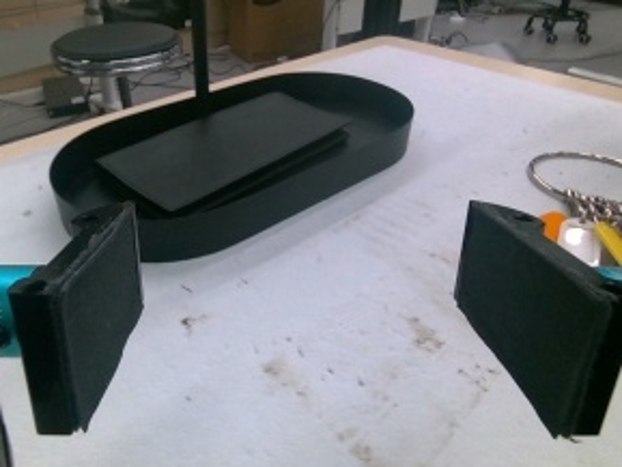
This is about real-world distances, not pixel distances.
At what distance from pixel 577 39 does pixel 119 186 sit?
339.9 cm

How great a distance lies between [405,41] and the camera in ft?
2.413

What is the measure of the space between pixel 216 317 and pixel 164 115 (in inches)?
8.29

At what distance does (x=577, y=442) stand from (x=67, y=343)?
200 millimetres

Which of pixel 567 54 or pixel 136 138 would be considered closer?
pixel 136 138

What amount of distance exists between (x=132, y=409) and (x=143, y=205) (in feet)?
0.465

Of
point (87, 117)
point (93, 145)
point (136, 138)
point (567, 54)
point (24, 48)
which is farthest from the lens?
point (567, 54)

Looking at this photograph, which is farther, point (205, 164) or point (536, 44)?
point (536, 44)

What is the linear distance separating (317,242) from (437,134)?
0.635 feet

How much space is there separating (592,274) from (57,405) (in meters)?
0.085

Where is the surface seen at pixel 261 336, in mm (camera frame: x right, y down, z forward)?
(-25, 50, 225)

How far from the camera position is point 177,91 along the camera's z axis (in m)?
2.137

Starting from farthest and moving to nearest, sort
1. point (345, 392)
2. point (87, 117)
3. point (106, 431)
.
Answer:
point (87, 117)
point (345, 392)
point (106, 431)

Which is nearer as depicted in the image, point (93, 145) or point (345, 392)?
point (345, 392)

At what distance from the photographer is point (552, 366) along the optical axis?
3.17 inches

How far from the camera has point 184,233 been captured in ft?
0.835

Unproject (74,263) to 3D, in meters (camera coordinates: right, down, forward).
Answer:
(-0.039, 0.005, 0.072)

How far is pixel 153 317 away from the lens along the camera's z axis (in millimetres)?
229

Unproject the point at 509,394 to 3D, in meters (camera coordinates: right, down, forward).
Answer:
(0.083, 0.068, 0.210)

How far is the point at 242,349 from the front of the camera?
0.218 meters

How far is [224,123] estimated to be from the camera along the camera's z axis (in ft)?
1.213

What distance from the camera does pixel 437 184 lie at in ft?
1.147

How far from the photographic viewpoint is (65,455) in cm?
17.1
